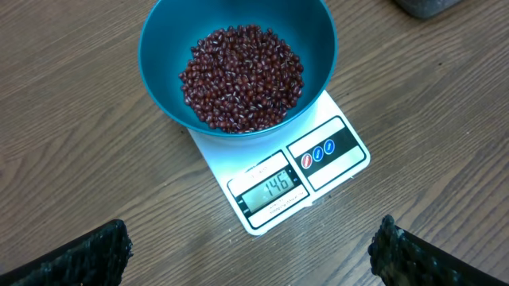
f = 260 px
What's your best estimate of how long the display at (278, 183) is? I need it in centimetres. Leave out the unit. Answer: 5.1
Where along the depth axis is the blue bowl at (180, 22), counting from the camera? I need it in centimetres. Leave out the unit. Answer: 25.4
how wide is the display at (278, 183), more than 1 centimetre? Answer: Yep.
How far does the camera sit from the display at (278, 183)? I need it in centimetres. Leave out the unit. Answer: 26.6
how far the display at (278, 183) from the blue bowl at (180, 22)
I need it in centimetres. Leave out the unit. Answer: 18.9
